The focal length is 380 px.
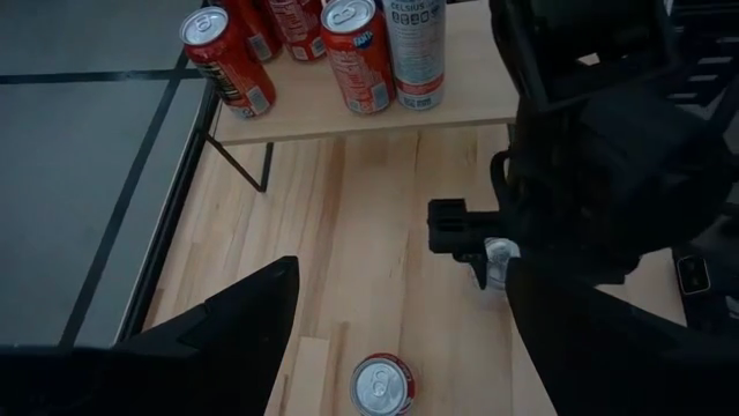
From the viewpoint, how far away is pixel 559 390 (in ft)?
0.273

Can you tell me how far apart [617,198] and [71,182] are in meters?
2.287

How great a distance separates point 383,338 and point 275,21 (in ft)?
1.383

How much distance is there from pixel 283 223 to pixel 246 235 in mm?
62

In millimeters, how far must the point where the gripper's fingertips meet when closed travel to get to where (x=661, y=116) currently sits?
155

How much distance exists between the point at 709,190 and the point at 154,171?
1976 millimetres

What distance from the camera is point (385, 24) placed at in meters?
0.367

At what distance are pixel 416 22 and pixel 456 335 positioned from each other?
36.2 centimetres

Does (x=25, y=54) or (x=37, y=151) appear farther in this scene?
(x=25, y=54)

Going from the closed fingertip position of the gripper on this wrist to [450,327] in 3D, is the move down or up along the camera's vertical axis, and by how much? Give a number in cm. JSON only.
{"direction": "down", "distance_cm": 12.9}

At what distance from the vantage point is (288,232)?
1.885 feet

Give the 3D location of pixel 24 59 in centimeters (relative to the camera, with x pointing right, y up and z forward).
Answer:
(-211.8, 92.8, 226.4)

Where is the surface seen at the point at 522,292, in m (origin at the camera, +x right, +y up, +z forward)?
(0.039, -0.021, 0.097)

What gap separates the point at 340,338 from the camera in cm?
49.7

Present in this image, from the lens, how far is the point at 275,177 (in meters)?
0.620

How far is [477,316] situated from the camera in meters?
0.479

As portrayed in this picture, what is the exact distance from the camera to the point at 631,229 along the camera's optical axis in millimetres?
190

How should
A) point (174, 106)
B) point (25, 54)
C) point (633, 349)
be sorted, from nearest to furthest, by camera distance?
point (633, 349)
point (174, 106)
point (25, 54)

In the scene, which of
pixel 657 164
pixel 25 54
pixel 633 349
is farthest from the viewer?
pixel 25 54

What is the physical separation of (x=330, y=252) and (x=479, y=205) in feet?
0.741

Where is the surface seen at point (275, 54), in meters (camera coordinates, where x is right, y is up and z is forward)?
(-0.134, 0.217, 0.516)

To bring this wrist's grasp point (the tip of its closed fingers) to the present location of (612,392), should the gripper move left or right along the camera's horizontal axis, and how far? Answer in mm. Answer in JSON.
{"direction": "right", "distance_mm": 34}

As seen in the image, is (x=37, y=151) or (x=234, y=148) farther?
(x=37, y=151)

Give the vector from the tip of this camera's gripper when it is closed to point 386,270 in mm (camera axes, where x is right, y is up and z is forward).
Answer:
(10, -64, 413)

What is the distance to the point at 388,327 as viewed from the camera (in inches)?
19.38

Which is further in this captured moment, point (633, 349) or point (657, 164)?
point (657, 164)

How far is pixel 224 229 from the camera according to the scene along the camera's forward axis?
0.597 metres
